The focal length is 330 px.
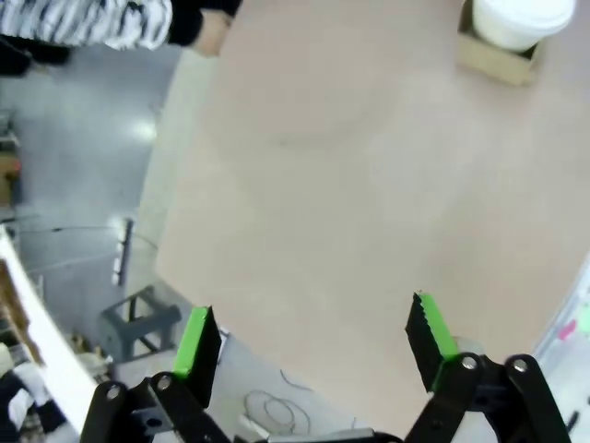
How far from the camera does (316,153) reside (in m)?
0.43

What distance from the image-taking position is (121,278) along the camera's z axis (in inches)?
85.73

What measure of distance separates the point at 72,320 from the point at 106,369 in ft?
2.38

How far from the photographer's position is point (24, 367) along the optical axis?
1683 mm

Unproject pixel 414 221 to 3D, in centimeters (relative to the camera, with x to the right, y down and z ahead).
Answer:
(14.5, -0.5, 39.0)

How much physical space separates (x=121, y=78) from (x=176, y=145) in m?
0.79

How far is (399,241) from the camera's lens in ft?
1.32

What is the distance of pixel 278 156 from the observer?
0.46 metres

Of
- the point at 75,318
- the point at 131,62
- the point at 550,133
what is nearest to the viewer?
the point at 550,133

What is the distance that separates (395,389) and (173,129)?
176.3 centimetres

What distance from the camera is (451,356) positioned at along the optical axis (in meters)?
0.10

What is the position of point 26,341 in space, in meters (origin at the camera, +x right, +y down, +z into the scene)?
(-1.299, 0.558, 1.172)

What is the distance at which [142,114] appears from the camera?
1.87m

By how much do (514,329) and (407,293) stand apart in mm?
153

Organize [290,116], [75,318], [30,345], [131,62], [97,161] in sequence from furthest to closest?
[75,318] → [97,161] → [131,62] → [30,345] → [290,116]

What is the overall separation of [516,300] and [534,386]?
1.094 feet

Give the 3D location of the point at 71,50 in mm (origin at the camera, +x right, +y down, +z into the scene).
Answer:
(-2027, -1595, 2248)

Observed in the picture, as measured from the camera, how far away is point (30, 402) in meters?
1.64

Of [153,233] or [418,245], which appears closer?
[418,245]

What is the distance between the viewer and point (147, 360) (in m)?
2.12

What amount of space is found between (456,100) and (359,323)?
12.37 inches

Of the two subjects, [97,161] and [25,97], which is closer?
[97,161]

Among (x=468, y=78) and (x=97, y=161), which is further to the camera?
(x=97, y=161)
